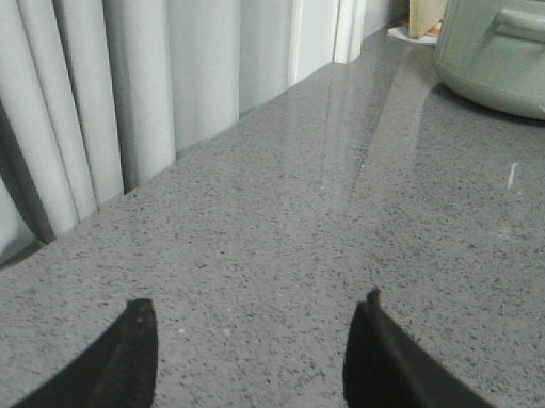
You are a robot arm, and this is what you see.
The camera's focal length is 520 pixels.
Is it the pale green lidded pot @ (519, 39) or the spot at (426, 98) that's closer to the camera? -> I'd say the pale green lidded pot @ (519, 39).
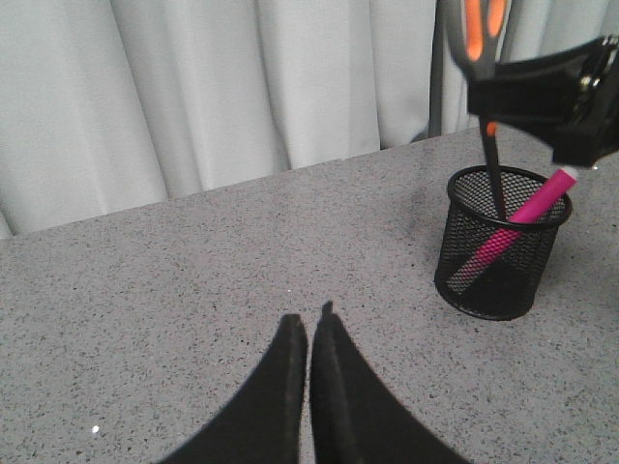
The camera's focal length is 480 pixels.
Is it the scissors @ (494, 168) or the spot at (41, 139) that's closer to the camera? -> I'd say the scissors @ (494, 168).
